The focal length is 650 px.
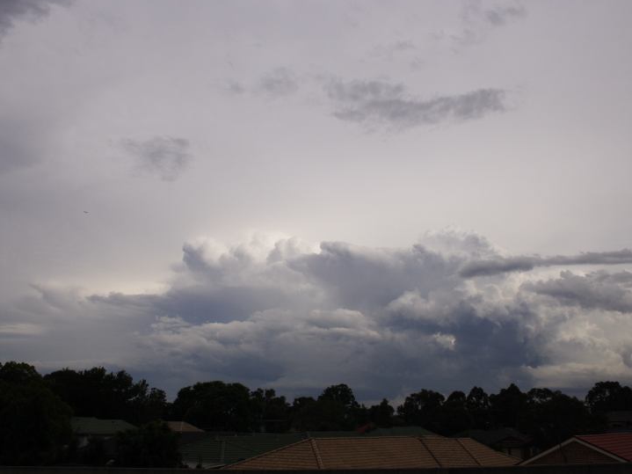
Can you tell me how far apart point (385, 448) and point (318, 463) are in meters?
7.66

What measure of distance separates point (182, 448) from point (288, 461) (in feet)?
82.4

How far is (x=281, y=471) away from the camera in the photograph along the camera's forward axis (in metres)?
17.3

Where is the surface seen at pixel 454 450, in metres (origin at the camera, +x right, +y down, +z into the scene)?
(9.66, 14.93, 44.85)

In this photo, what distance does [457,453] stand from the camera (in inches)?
1746

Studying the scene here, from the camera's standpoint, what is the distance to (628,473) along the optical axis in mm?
12102

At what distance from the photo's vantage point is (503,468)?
13.7 m

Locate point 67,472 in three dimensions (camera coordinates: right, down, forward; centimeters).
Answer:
(-914, 868, 2352)

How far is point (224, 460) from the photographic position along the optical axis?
165 feet

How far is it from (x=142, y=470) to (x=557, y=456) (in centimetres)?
2444

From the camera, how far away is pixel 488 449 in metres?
48.2

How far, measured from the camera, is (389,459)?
3950 cm

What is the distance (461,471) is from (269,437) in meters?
48.8

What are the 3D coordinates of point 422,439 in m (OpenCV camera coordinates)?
(7.52, 14.36, 45.55)

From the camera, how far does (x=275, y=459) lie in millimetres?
37226

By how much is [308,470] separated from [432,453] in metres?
28.4

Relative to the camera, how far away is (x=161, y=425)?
129 ft
